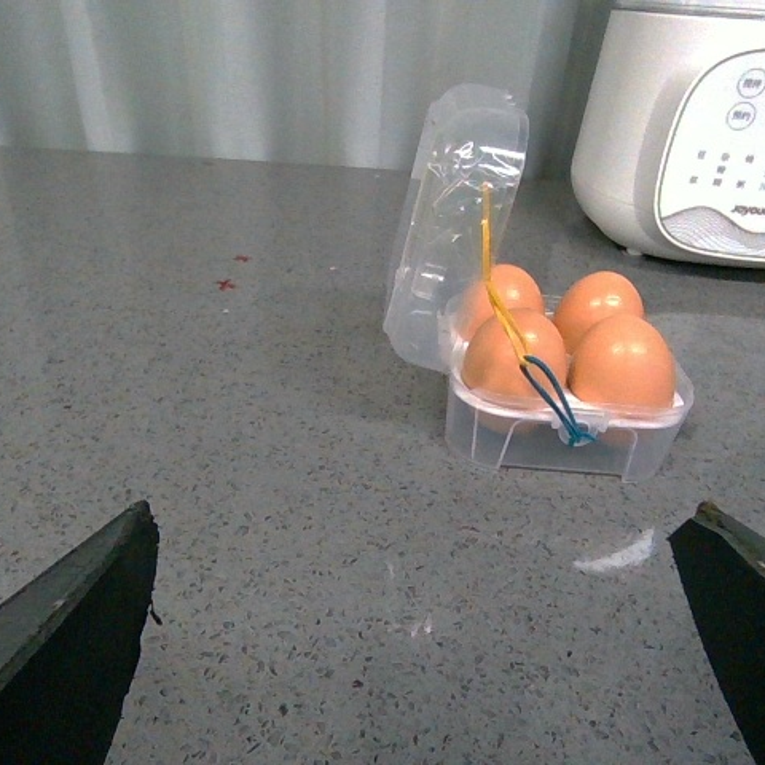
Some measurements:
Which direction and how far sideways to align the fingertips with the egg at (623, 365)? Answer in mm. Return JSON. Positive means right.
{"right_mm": 95}
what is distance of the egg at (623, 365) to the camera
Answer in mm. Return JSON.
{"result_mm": 248}
